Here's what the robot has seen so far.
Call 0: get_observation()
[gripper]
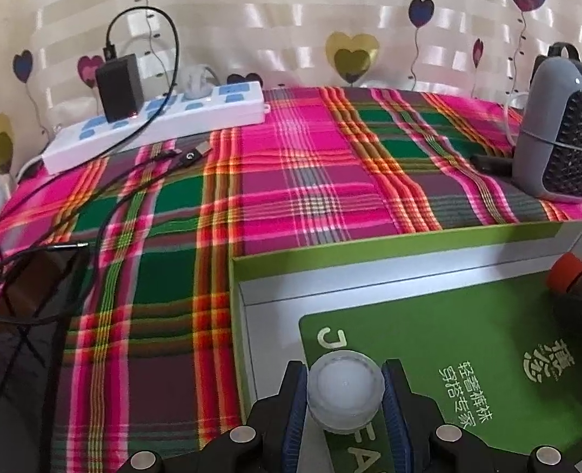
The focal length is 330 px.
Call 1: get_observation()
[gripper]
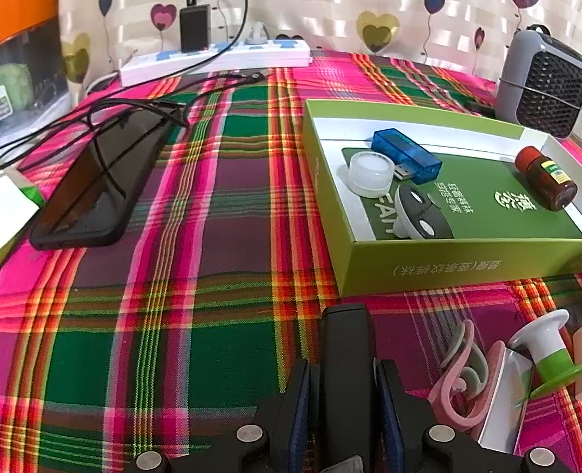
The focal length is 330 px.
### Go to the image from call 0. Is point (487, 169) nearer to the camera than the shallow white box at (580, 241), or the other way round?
Going with the shallow white box at (580, 241).

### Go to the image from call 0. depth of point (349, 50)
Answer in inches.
It's about 14.9 inches away.

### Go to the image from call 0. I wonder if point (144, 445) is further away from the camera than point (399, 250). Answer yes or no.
no

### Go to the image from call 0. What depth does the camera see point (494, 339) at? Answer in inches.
Depth: 5.6 inches.

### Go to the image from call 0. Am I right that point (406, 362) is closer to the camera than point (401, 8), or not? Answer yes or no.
yes

